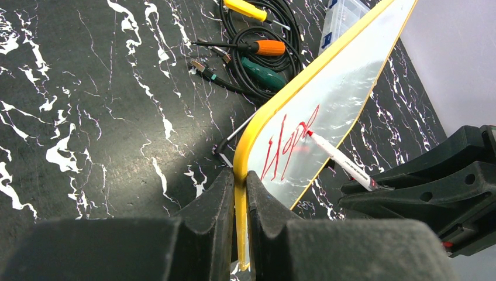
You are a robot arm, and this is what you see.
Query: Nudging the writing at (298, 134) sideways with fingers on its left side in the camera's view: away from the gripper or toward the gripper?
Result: away from the gripper
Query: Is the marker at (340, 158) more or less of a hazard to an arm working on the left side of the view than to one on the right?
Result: less
